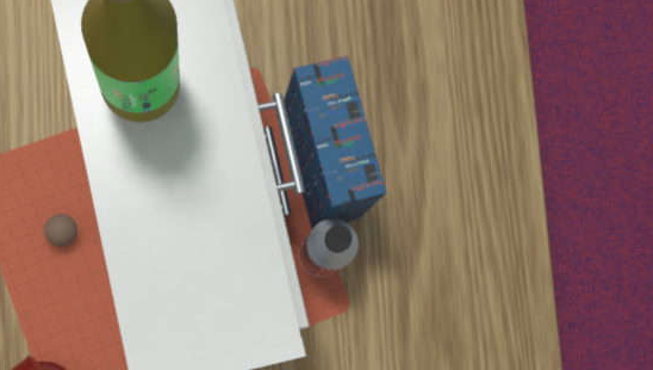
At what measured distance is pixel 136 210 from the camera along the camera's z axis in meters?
1.062

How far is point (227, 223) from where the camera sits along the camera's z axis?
107.0 cm

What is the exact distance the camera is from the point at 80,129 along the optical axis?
106.9cm

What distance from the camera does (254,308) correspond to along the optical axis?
41.73 inches

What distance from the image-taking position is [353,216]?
1389 millimetres

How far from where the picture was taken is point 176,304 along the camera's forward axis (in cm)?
105.2

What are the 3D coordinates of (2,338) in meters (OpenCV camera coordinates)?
(-0.391, 0.185, 1.366)

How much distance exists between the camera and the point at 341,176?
1229 mm

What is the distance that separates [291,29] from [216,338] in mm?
547

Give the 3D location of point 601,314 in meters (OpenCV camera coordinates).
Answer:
(0.580, 0.273, 2.367)

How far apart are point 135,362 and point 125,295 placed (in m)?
0.062

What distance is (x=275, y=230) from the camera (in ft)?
3.525

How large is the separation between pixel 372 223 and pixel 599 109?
1.156m
